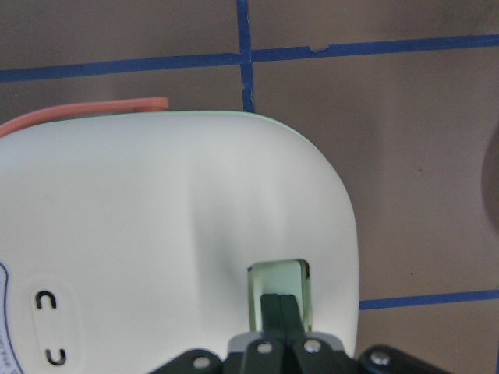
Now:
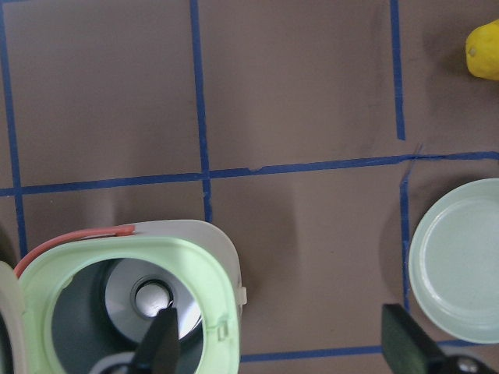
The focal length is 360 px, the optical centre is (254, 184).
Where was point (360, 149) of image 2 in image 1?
[470, 22]
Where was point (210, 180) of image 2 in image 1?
[253, 64]
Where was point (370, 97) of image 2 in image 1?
out of view
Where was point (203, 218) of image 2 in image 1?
hidden
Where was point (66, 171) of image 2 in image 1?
[36, 49]
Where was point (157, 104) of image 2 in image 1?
out of view
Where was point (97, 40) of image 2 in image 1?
out of view
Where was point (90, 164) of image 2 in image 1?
[72, 37]
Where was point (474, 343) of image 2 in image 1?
out of view
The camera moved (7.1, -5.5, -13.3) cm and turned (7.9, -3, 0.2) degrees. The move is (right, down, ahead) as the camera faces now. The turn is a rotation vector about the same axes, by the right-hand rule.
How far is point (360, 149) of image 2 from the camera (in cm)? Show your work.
In image 1: (470, 22)
Lens distortion: small
With the camera's turn undone = (470, 22) rotated by (-7.9, 3, -0.2) degrees = (484, 74)
Disparity in x = 484 − 360 = 124 px
Pixels from centre = 484 − 254 = 230 px
Depth = (focal length × move right − pixels from centre × move ahead) ÷ disparity = (360 × 7.1 − 230 × (-13.3)) ÷ 124 = (2556 − (-3059)) ÷ 124 = 5615 ÷ 124 = 45.3 cm
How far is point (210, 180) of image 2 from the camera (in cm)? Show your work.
In image 1: (253, 64)
Lens distortion: small
With the camera's turn undone = (253, 64) rotated by (-7.9, 3, -0.2) degrees = (271, 117)
Disparity in y = 117 − 180 = -63 px
Pixels from centre = 117 − 184 = -67 px
Depth = (focal length × move down − pixels from centre × move ahead) ÷ disparity = (360 × (-5.5) − (-67) × (-13.3)) ÷ (-63) = (-1980 − 891.1) ÷ (-63) = -2871.1 ÷ (-63) = 45.6 cm
